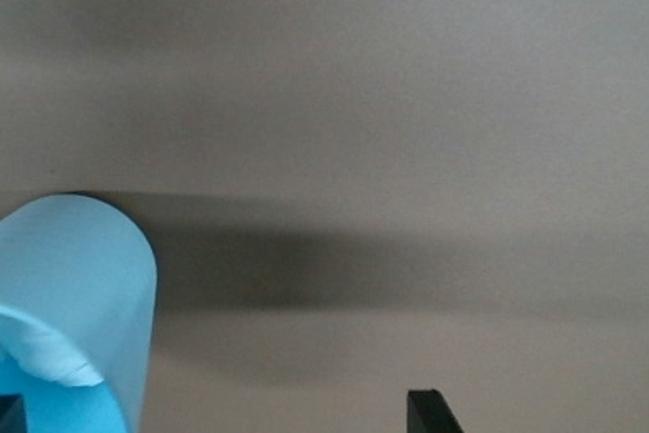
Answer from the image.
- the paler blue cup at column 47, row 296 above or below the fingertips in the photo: above
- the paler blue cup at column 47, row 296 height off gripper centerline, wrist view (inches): up: 1
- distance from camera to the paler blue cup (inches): 6
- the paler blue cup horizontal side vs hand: left
